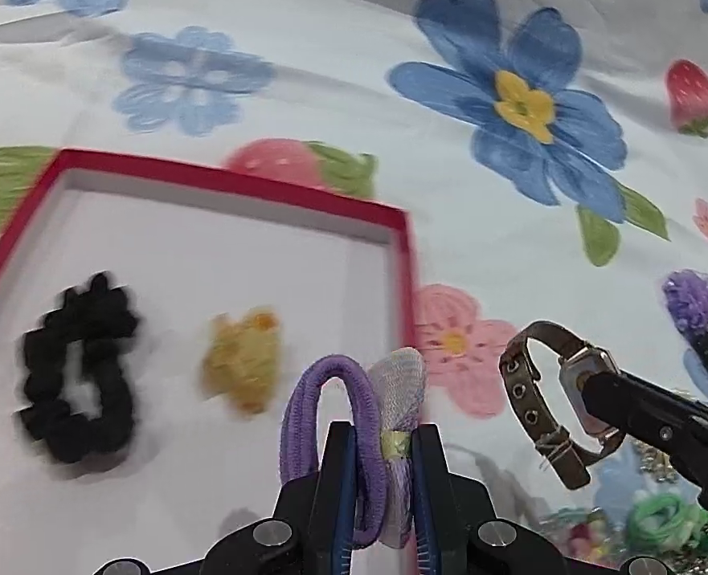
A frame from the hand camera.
What distance is the point at (323, 472) from the camera at? (Unit: inches) Roughly is fine.
Answer: The depth is 4 inches.
Compare the depth of the point at (360, 50) and the point at (202, 192); which is closer to the camera?
Answer: It's the point at (202, 192).
I want to know how far the point at (196, 393) is from the camera. (Unit: inches) Roughly is fine.
Answer: I'd say 8 inches.
Quick check: how far is the point at (323, 472) from the point at (196, 393)? (Unit: inches) Roughly is fine.
Answer: About 5 inches, straight-line.
I'd like the distance from the camera to the point at (270, 88). (Unit: inches) Roughly is fine.
Answer: I'd say 13 inches.
Is it more than 1 inch from the camera to the point at (518, 560)? (Y/N)
Answer: Y.
